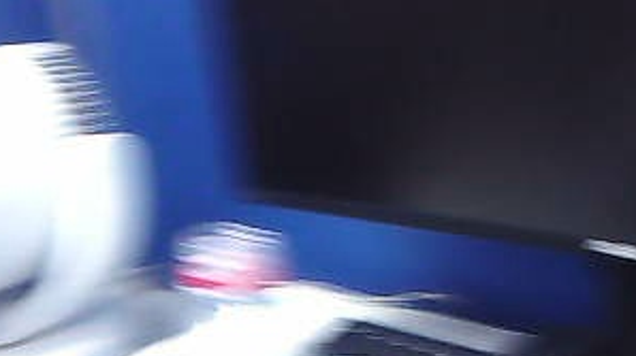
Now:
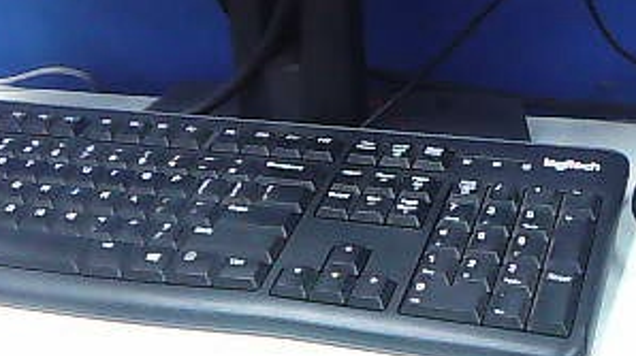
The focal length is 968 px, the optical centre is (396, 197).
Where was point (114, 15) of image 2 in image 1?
[485, 257]
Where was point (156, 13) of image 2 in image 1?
[523, 260]
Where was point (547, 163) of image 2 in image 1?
out of view
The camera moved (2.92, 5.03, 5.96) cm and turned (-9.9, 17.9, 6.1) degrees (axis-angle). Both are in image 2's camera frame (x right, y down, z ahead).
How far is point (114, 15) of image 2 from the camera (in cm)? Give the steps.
Same point in image 1: (485, 257)
Lens distortion: small
Without the rotation = (485, 257) rotated by (9.9, -17.9, -6.1) degrees = (175, 94)
Shift in y = 94 − 15 = 79 px
Pixels from centre = 94 − 197 = -103 px
Depth = (focal length × move down − pixels from centre × move ahead) / shift = (968 × 5.03 − (-103) × 5.96) / 79 = (4869.04 − (-613.88)) / 79 = 5482.92 / 79 = 69.4 cm
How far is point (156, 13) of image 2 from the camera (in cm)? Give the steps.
Same point in image 1: (523, 260)
Lens distortion: small
Without the rotation = (523, 260) rotated by (9.9, -17.9, -6.1) degrees = (215, 93)
Shift in y = 93 − 13 = 80 px
Pixels from centre = 93 − 197 = -104 px
Depth = (focal length × move down − pixels from centre × move ahead) / shift = (968 × 5.03 − (-104) × 5.96) / 80 = (4869.04 − (-619.84)) / 80 = 5488.88 / 80 = 68.6 cm
